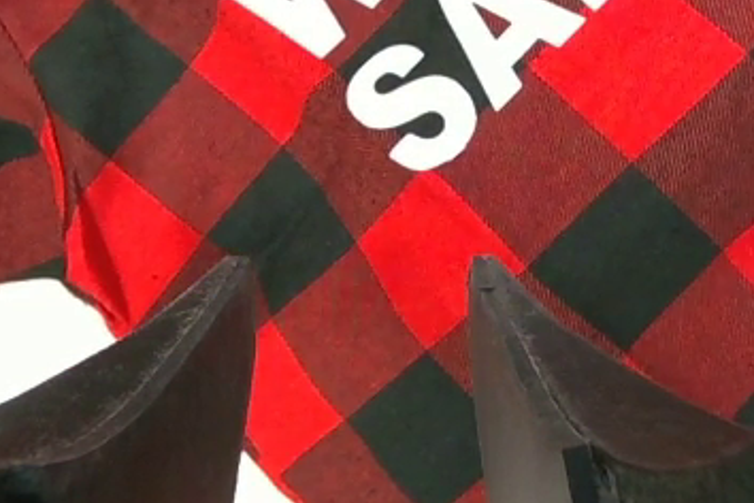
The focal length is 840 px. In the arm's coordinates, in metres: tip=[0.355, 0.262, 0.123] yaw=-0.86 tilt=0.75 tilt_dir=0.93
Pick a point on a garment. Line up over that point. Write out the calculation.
Garment: pixel (740, 96)
Where the gripper would land: (430, 197)
Error right in the image: about 0.079 m
Error up in the image: about 0.027 m
Image right, in the arm's axes = (cos(yaw), sin(yaw)) = (cos(-0.86), sin(-0.86)) = (0.652, -0.758)
Image up, in the arm's axes = (-sin(yaw), cos(yaw)) = (0.758, 0.652)
Move = error right * image right + error up * image up = 0.079 * (0.652, -0.758) + 0.027 * (0.758, 0.652) = (0.072, -0.042) m
New position = tip + move = (0.355, 0.262) + (0.072, -0.042) = (0.427, 0.220) m
Length of the move = sqrt(0.072^2 + (-0.042)^2) = 0.083 m
Lined up already (within 0.02 m)? 0.083 >= 0.02, so no
